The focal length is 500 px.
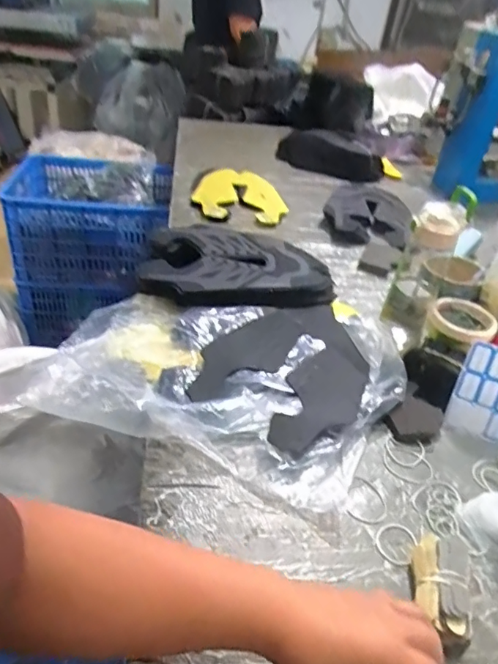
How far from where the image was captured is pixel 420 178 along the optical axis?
1.40 meters

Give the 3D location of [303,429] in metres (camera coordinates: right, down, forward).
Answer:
(0.064, 0.115, 0.586)

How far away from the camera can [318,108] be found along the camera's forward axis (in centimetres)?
158.3

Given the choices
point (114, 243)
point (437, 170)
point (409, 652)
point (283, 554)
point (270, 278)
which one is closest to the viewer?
point (409, 652)

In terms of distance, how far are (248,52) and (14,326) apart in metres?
1.22

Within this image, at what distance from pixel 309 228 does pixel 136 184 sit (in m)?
0.92

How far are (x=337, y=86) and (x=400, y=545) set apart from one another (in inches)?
56.14

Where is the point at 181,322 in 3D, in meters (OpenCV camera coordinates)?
(-0.095, -0.013, 0.709)

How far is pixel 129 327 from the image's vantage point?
730 millimetres

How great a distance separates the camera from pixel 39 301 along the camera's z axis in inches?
66.28

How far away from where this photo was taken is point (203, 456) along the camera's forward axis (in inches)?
22.21

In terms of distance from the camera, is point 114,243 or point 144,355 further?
point 114,243

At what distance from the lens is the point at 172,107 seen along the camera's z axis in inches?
99.19

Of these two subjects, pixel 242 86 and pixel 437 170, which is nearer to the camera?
pixel 437 170

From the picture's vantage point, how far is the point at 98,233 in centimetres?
154.2

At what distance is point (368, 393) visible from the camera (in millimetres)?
638

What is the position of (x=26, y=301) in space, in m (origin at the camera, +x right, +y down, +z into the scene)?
(-0.746, -0.102, 1.677)

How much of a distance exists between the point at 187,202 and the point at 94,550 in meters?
0.87

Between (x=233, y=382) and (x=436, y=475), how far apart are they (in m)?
0.27

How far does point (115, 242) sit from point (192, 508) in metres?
1.18

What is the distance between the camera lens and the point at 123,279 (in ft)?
5.55

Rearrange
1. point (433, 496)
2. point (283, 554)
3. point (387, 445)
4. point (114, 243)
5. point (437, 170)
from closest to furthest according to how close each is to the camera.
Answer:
1. point (283, 554)
2. point (433, 496)
3. point (387, 445)
4. point (437, 170)
5. point (114, 243)
